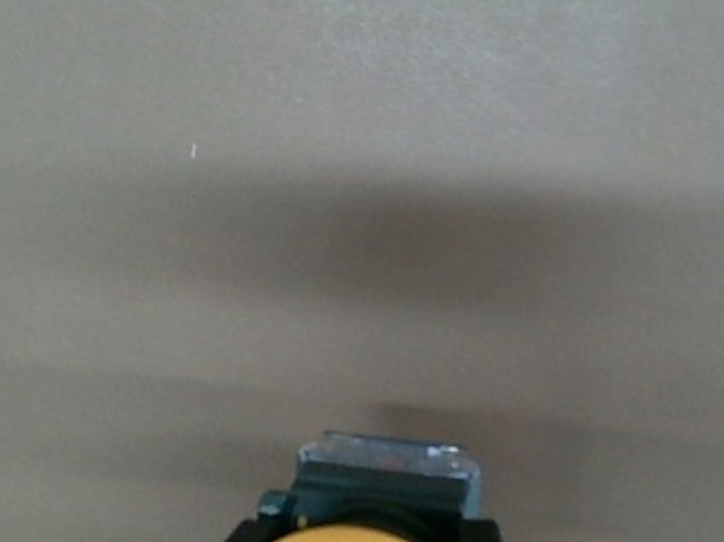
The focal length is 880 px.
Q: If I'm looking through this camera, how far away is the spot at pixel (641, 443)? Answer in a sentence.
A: The spot at pixel (641, 443) sits about 23.2 cm away.
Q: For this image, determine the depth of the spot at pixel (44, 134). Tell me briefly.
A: Depth: 23.8 cm.
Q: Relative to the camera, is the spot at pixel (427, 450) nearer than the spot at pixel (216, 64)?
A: yes
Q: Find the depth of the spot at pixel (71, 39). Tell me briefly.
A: Roughly 23.3 cm from the viewpoint.
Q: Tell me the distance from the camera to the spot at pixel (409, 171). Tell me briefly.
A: Around 22.8 cm.
